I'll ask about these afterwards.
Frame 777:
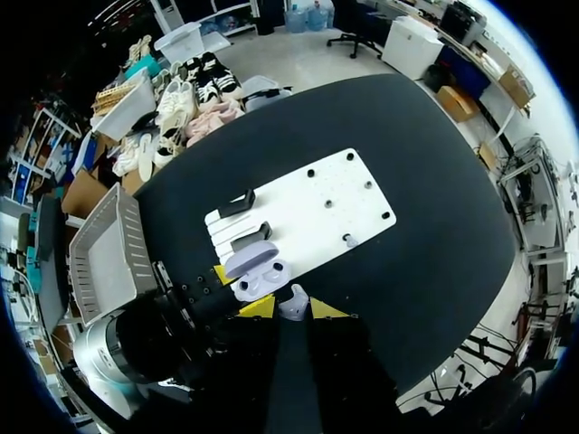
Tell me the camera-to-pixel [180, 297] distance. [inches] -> 6.0 in
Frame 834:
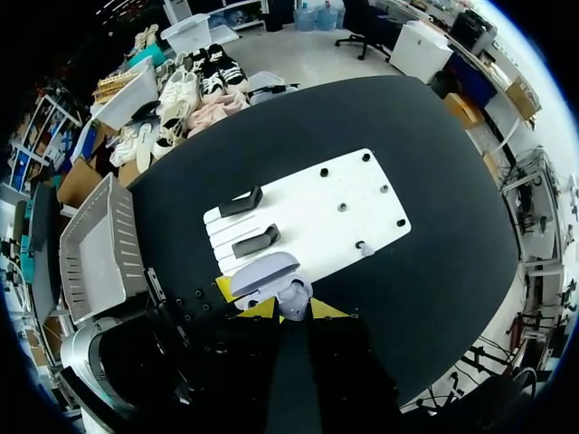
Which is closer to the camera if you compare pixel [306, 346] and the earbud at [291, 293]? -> the earbud at [291, 293]
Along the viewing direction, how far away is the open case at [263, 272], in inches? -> 4.5 in
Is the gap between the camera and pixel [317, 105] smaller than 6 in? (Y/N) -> N
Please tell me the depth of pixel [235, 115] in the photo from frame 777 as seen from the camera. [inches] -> 21.9 in
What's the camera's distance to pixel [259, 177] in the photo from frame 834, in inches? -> 11.7 in
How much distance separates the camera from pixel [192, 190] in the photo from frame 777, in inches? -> 13.1 in
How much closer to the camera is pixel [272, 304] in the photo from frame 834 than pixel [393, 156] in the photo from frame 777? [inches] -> 8.4 in
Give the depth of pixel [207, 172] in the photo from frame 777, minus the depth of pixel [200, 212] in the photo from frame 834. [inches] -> 1.9 in
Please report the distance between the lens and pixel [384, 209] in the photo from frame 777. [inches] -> 11.9 in
